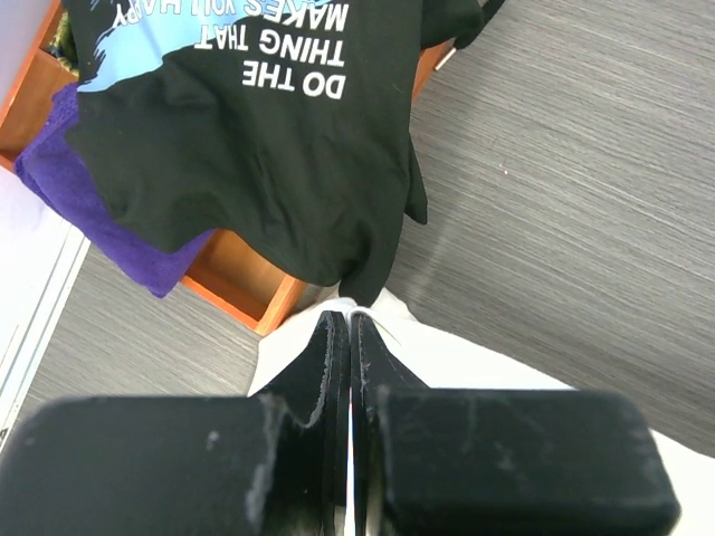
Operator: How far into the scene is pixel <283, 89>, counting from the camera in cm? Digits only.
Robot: 24.0
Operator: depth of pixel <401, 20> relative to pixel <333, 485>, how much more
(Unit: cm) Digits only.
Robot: 15.9
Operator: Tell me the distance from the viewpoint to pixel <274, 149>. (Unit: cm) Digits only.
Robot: 25.1
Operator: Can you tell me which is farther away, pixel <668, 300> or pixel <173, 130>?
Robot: pixel <668, 300>
